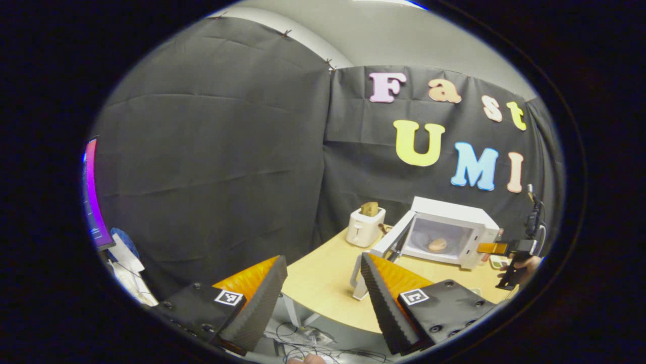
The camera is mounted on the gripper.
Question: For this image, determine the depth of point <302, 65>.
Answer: 937 mm or so.

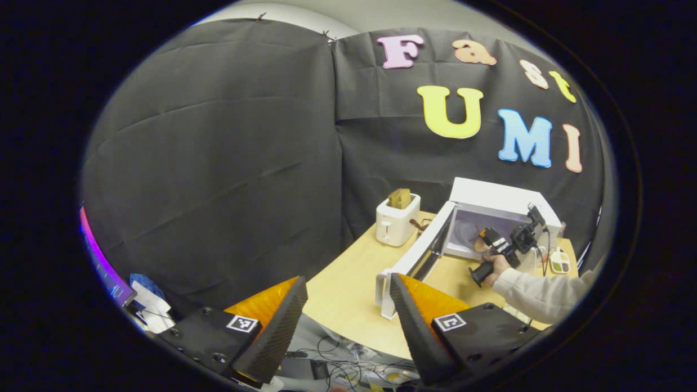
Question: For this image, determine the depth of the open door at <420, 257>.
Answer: 319 mm or so.

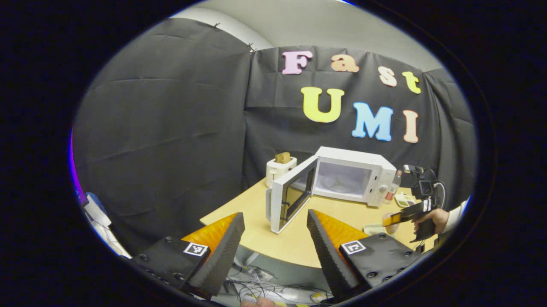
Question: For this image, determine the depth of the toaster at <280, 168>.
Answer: 789 mm or so.

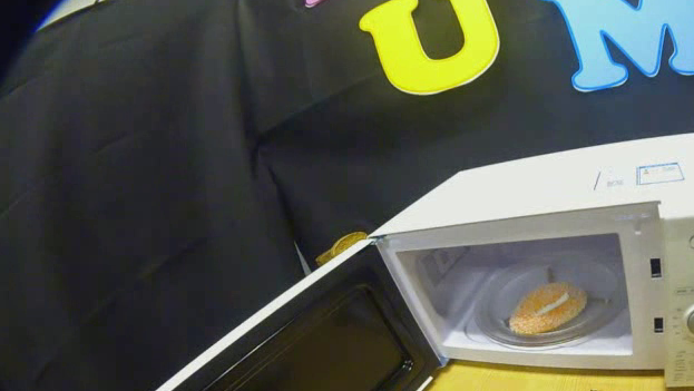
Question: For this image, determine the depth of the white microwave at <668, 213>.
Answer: 180 mm or so.

